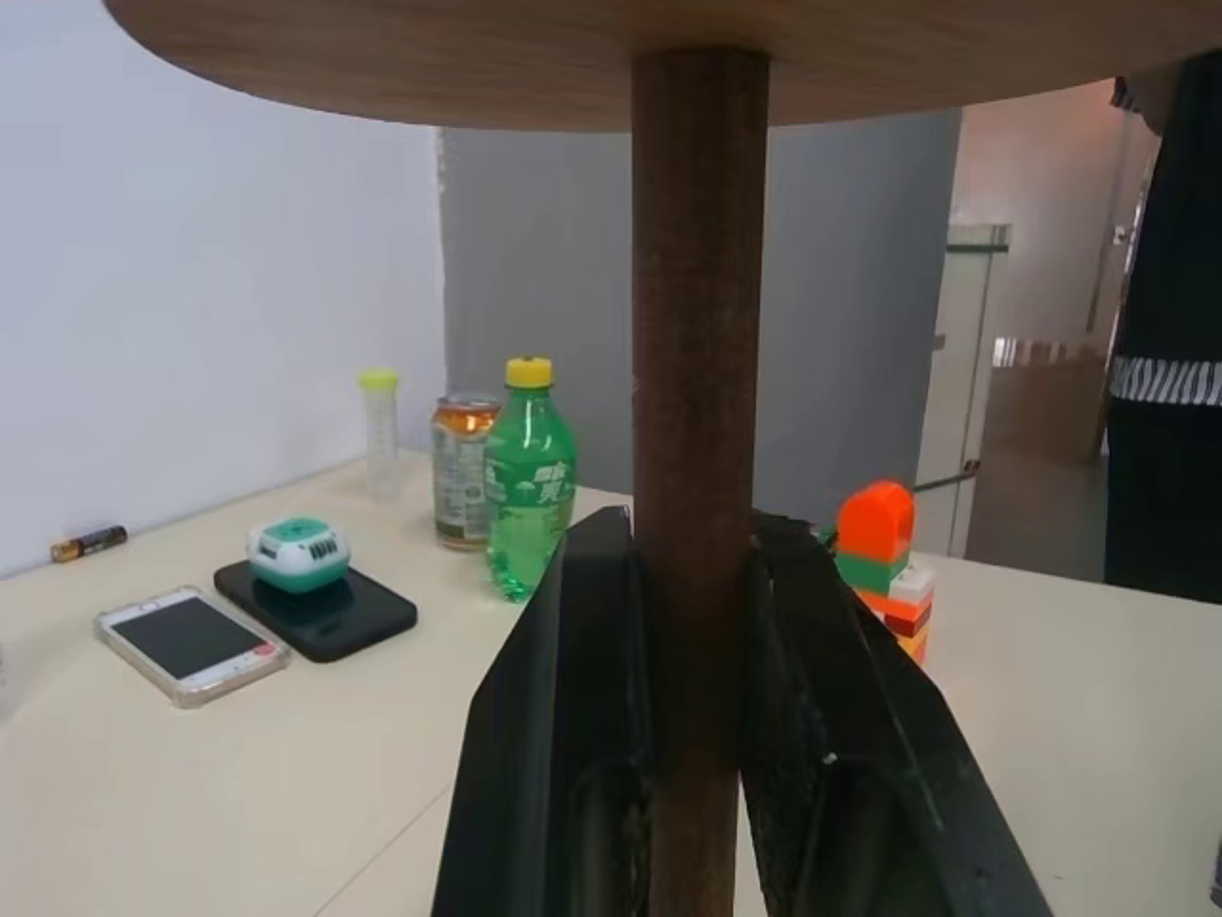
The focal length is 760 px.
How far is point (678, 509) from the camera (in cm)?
7.7
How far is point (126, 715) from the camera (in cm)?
38.9
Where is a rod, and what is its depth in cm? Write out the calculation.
Position in the image: (695, 287)
Edge pixels: (634, 482), (751, 482)
Apparent span = 751 - 634 = 117 px
True span: about 1.2 cm
Depth = focal length * true span / apparent span = 760 * 1.2 / 117 = 7.8 cm
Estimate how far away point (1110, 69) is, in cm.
8.1
